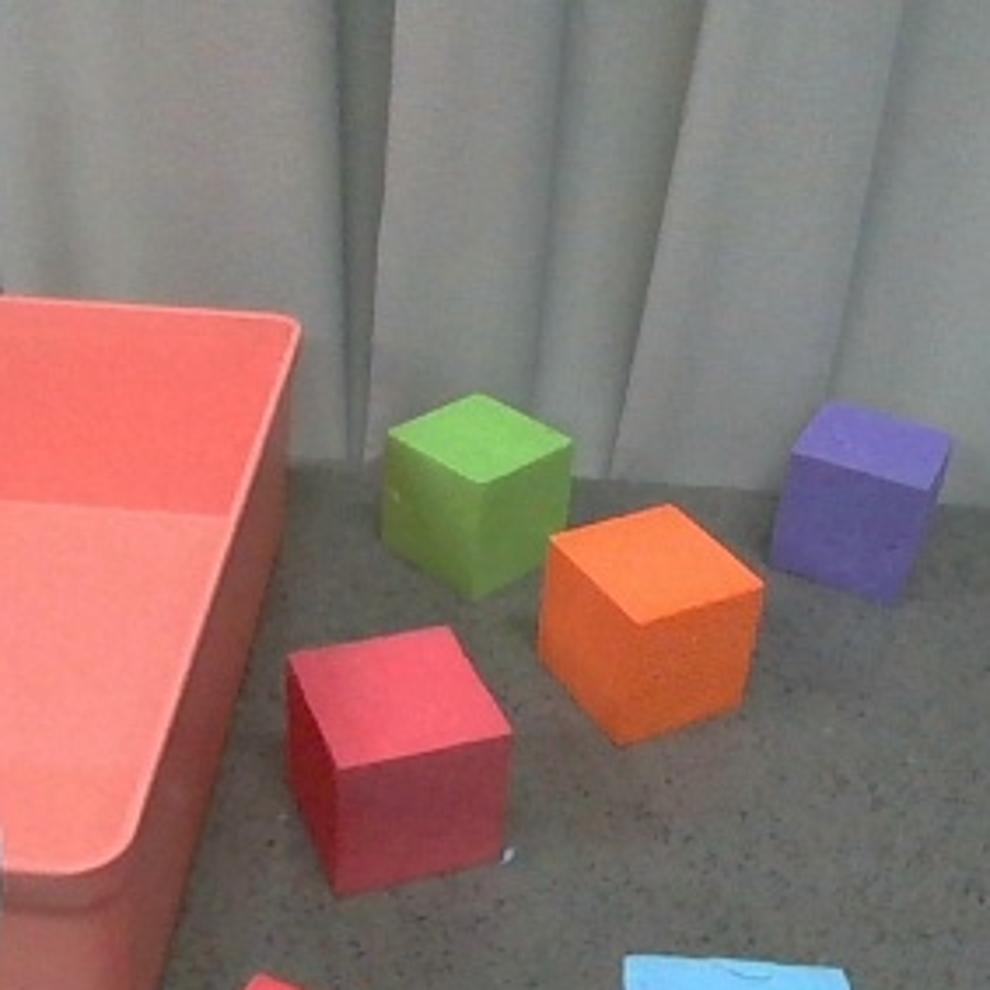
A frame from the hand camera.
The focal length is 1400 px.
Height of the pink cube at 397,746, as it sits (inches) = 2.4
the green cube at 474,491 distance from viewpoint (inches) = 23.0
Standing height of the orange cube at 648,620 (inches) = 2.4
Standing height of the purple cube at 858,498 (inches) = 2.5
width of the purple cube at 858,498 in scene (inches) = 2.5
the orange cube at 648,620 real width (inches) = 3.7
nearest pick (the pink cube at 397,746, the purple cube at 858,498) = pink cube
